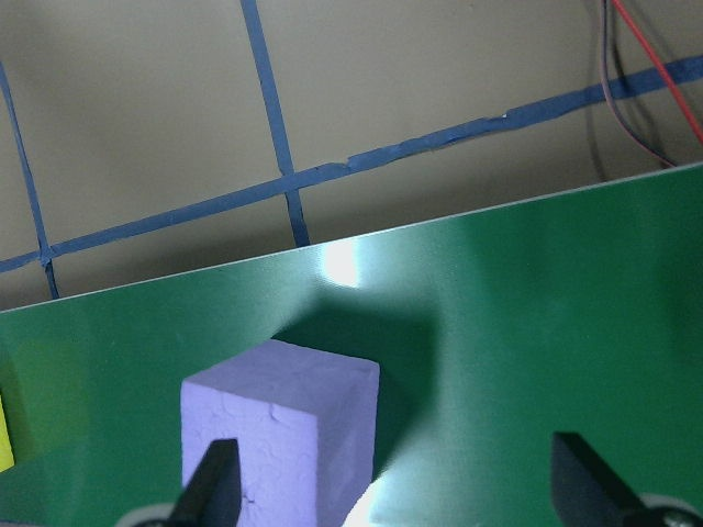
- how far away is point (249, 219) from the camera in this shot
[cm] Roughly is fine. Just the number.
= 33
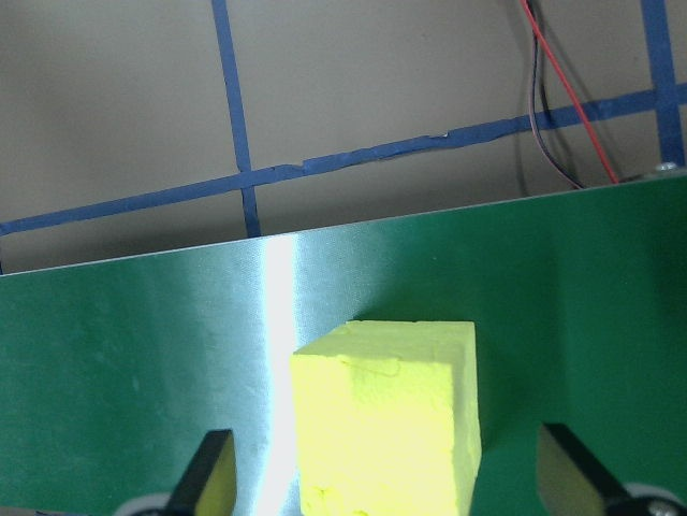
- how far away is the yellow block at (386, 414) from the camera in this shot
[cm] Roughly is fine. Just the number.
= 16
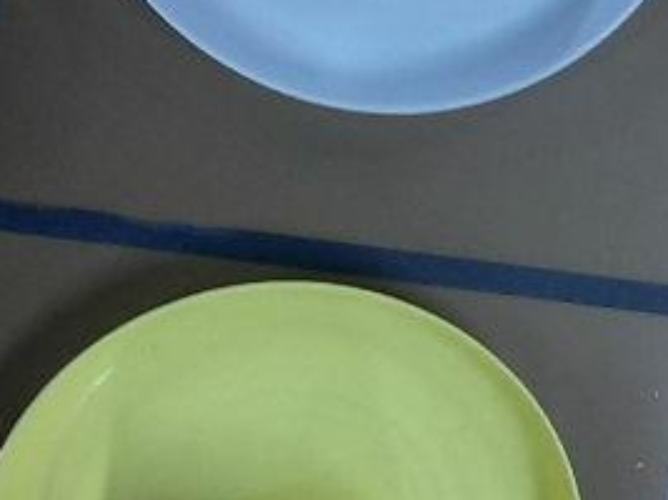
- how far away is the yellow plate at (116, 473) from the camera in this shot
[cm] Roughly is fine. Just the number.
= 38
